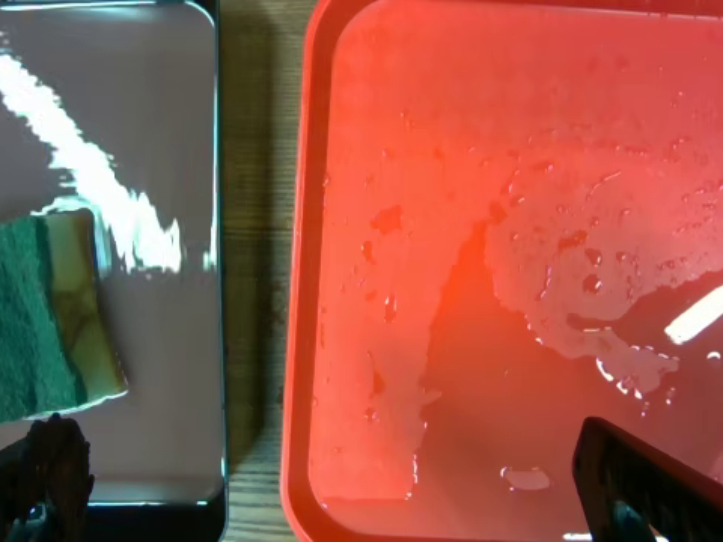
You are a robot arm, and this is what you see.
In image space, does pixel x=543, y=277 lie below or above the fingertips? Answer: above
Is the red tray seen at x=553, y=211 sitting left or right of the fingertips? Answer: right
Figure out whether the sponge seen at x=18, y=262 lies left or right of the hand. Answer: left
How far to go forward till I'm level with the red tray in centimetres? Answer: 16.1 cm
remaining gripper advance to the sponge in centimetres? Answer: 12.5 cm
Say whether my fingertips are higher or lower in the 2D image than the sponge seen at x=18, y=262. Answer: lower
